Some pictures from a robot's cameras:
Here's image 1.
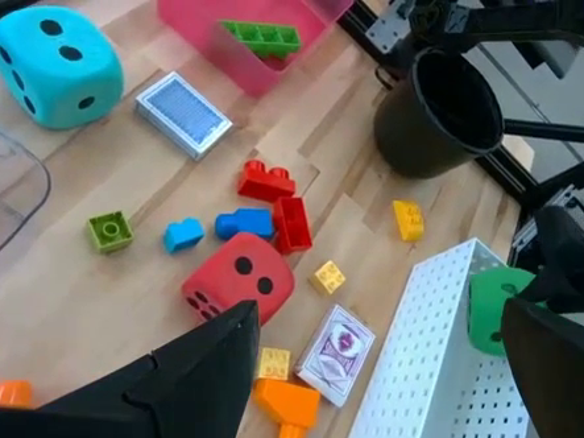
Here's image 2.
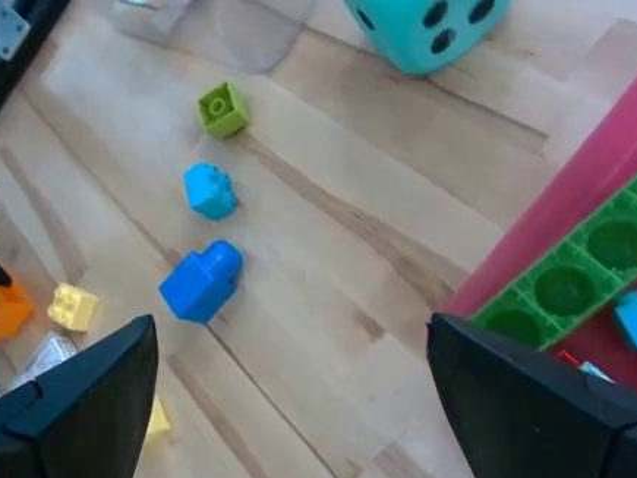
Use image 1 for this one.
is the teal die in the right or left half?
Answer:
Left.
